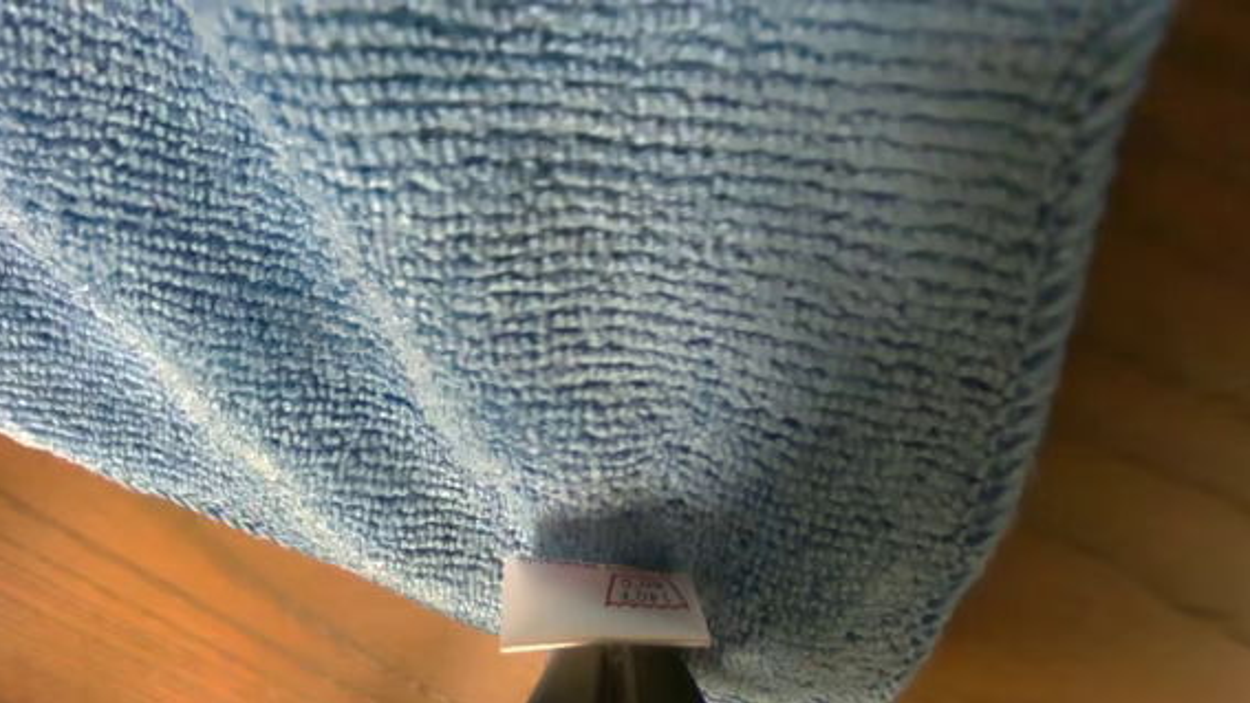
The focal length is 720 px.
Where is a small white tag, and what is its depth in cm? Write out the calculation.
Pixel: (605, 604)
Edge pixels: (503, 604), (699, 604)
Apparent span = 699 - 503 = 196 px
Real span ≈ 2.4 cm
Depth = focal length × real span / apparent span = 720 × 2.4 / 196 = 8.8 cm
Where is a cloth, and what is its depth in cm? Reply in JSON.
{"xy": [572, 263], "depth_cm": 6.8}
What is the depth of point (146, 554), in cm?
13.4
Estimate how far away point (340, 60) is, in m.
0.062
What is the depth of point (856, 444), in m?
0.070
